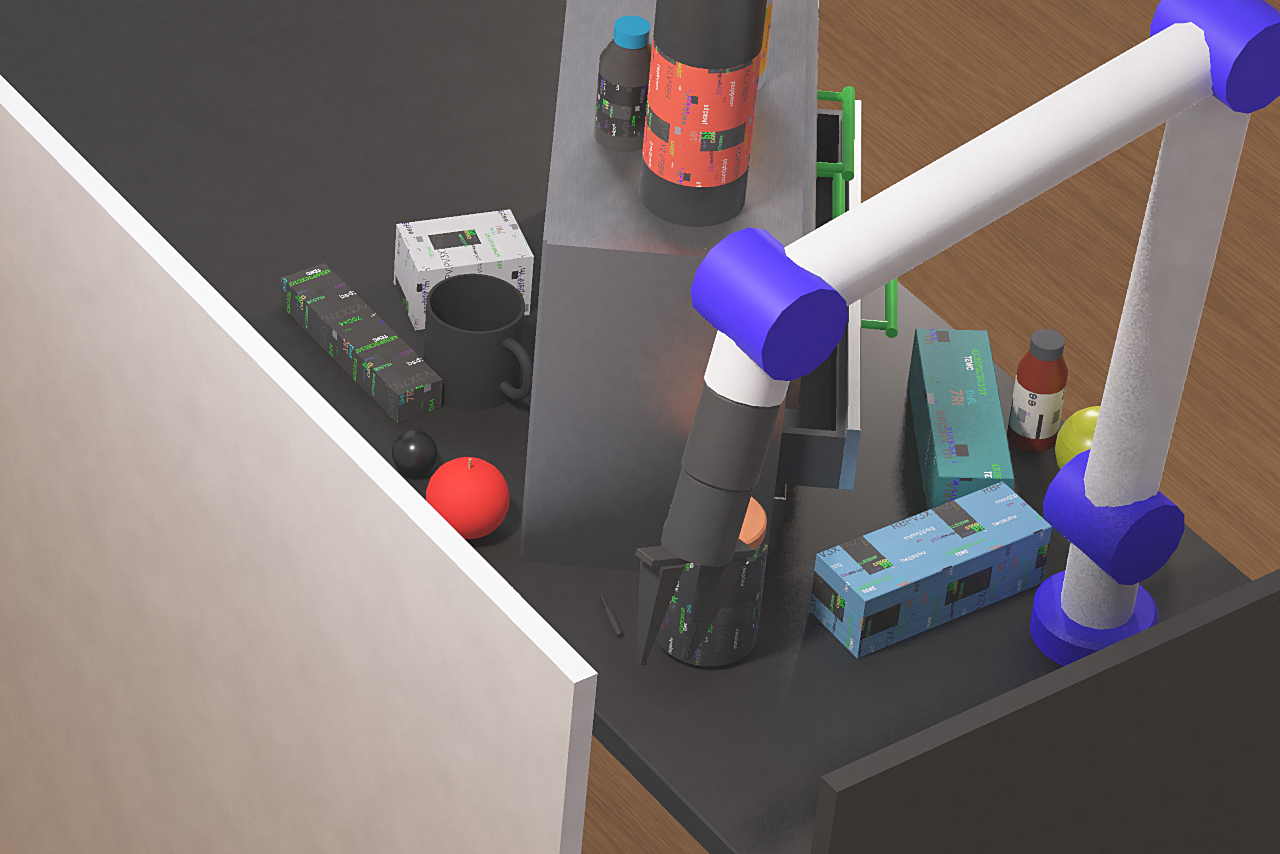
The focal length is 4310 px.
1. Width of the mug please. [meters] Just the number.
0.09
